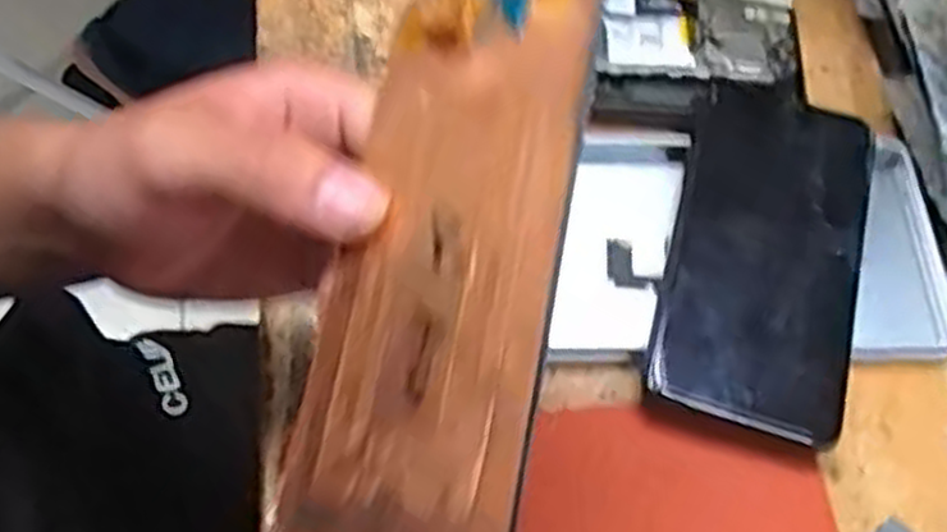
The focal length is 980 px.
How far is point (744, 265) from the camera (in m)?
0.400
